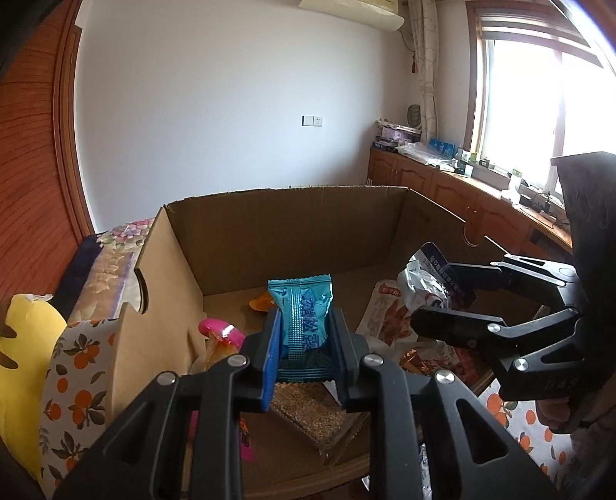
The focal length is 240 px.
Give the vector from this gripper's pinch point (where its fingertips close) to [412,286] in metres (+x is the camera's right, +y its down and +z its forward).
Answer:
(0.064, -0.016, 0.000)

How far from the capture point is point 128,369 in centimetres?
7.5

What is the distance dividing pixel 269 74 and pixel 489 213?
1763 millimetres

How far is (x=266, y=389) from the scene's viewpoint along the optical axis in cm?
7.0

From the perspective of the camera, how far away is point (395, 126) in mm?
1676

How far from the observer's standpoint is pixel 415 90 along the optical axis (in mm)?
1667

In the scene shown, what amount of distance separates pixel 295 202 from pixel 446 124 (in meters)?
2.007

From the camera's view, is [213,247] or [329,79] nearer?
[213,247]

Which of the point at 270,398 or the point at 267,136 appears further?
the point at 267,136

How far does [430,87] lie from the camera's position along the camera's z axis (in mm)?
1387

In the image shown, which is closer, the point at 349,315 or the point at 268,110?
the point at 349,315

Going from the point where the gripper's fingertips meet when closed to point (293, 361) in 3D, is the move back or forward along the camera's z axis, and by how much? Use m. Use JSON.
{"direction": "back", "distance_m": 0.024}

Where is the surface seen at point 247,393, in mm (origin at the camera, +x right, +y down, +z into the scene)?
(-19, 46, 67)

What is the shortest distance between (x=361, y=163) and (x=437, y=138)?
29.97 inches

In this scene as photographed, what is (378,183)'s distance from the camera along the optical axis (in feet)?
6.554

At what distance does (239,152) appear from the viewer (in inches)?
65.00

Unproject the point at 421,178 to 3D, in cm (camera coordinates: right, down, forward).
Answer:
(84.3, -56.1, 150.8)

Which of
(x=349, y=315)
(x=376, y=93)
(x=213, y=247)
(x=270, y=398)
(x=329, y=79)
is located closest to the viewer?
(x=270, y=398)

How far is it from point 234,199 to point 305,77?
5.986ft

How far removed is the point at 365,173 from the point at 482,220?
1.273 meters

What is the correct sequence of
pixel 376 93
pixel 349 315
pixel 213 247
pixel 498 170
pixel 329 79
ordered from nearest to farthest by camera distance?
1. pixel 213 247
2. pixel 349 315
3. pixel 498 170
4. pixel 329 79
5. pixel 376 93

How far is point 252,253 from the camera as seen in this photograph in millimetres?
265

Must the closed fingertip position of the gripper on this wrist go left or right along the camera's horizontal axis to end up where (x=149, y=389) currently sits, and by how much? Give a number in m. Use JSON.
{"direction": "left", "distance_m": 0.053}

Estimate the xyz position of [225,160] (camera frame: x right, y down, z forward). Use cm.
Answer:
(-62.5, -73.1, 165.2)

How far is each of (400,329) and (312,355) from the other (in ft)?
0.510

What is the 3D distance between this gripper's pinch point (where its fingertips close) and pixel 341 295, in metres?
0.168

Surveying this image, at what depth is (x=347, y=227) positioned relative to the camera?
29.2cm
